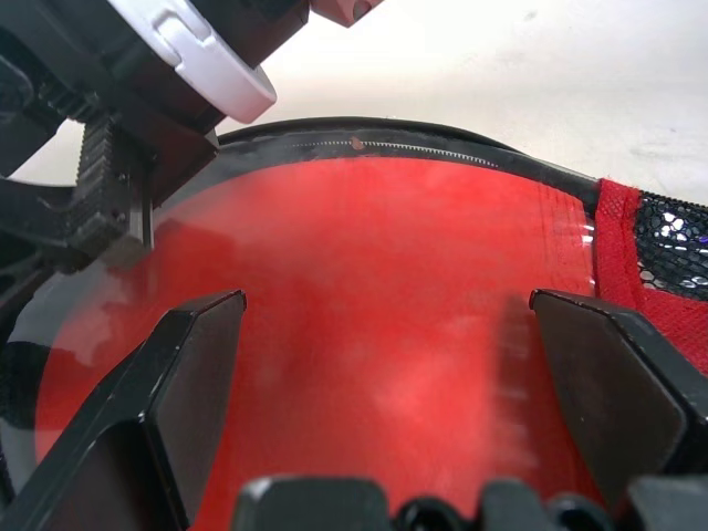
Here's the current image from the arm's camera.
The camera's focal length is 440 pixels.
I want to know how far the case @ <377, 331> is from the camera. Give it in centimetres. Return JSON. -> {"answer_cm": 10.7}
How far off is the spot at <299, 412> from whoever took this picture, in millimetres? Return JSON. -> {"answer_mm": 98}
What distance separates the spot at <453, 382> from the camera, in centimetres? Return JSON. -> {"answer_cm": 9.9}
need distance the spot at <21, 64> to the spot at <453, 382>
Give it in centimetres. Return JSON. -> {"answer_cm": 10.9}
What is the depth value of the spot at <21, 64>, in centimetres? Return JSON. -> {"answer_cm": 8.2}
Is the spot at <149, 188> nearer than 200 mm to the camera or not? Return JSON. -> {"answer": true}
